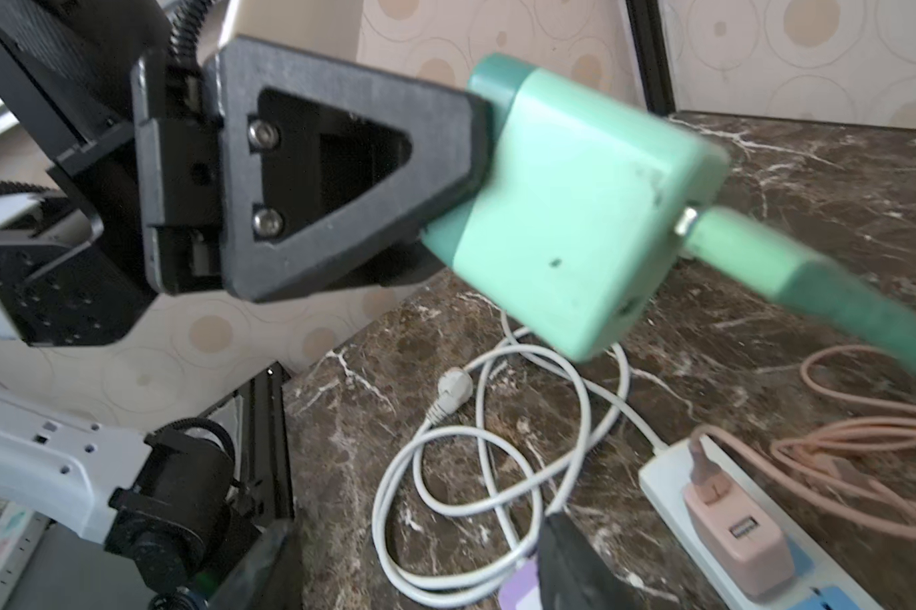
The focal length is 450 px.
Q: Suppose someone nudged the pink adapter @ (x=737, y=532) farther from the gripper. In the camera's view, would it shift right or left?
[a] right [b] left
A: [a]
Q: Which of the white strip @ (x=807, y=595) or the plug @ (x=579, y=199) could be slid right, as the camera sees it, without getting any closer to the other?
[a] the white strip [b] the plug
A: [a]
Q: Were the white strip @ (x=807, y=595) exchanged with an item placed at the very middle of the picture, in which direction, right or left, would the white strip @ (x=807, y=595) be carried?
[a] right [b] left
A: [b]
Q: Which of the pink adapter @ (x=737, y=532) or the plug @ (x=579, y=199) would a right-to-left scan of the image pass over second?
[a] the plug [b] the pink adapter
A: [a]
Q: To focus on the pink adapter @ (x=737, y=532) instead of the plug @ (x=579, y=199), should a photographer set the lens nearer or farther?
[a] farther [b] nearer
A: [a]
